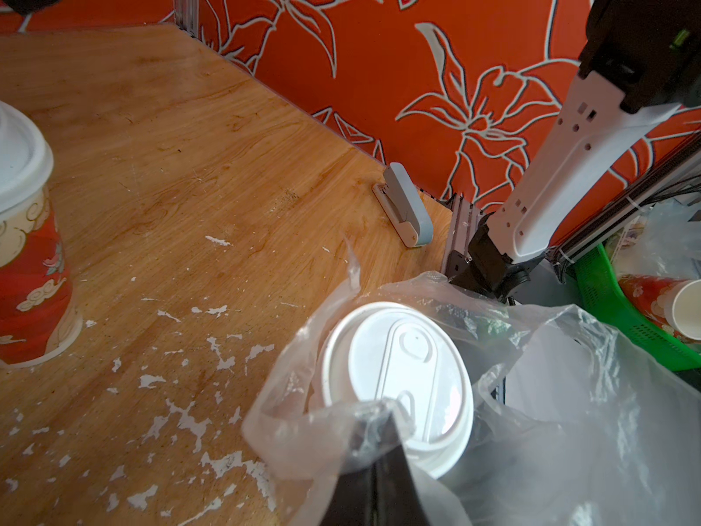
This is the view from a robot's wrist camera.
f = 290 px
Input: In this picture, how far from the camera is point (691,319)? Tell me briefly.
Output: That's 16.7 inches.
Input: At what distance from the camera does point (567,251) appear? Tell me briefly.
Output: 25.6 inches, roughly.
Input: How far is point (347,449) from me, looking through this camera? Tell me briefly.
Output: That's 3.1 inches.
Input: Give the depth of point (537,33) relative to the camera. Tell me briefly.
Output: Maybe 18.9 inches.
Input: depth of point (683,286) relative to point (401,492), how much more
Tell me briefly.
Output: My estimate is 13.9 inches.
